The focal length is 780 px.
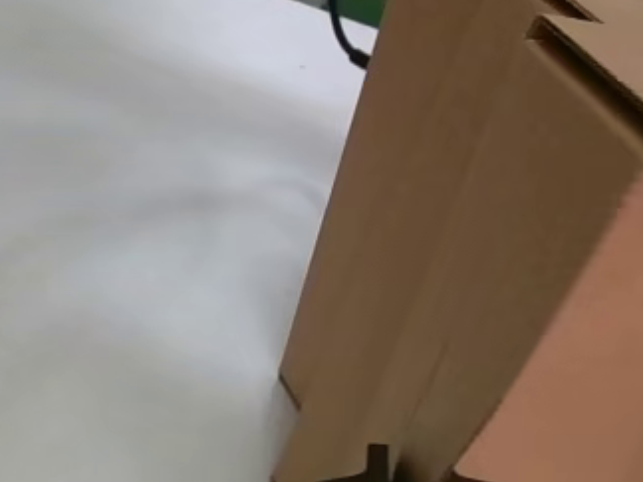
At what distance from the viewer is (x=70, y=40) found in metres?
0.564

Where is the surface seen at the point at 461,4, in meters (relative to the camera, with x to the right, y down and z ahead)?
(0.041, -0.070, 0.224)

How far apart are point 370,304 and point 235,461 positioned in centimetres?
12.1

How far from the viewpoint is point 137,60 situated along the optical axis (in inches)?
22.63

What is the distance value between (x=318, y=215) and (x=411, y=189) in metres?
0.259

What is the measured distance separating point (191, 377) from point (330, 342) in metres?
0.096

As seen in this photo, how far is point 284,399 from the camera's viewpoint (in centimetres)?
38.5

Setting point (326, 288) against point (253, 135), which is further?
point (253, 135)

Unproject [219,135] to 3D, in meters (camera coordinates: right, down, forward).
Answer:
(-0.070, -0.073, 0.536)

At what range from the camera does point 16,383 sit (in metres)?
0.344

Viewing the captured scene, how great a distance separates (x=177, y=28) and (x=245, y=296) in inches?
11.71

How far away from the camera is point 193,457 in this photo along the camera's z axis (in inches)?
13.60

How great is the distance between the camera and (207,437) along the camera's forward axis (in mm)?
355

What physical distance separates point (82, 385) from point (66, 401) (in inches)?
0.42

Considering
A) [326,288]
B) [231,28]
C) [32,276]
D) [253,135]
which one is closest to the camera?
[326,288]

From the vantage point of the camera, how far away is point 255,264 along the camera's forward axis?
450 millimetres

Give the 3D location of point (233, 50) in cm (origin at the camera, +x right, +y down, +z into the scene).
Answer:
(-7.2, -15.7, 63.6)

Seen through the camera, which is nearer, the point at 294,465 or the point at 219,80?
the point at 294,465

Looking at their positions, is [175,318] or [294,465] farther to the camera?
[175,318]

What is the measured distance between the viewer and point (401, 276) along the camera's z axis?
0.251 meters

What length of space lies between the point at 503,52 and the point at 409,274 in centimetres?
7.7

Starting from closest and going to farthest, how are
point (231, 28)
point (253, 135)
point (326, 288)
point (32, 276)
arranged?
point (326, 288)
point (32, 276)
point (253, 135)
point (231, 28)

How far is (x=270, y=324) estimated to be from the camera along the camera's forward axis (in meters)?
0.420
